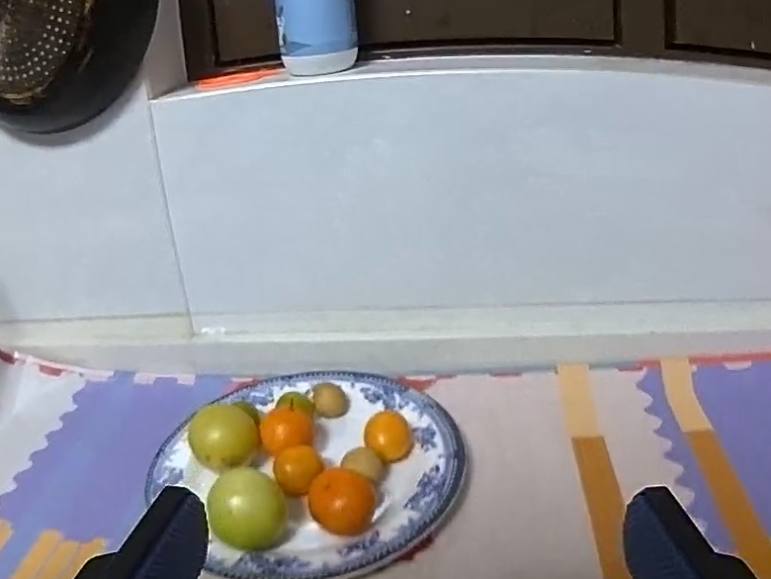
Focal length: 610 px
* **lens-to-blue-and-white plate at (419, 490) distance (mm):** 376
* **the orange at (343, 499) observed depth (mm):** 340
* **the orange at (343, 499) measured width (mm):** 41
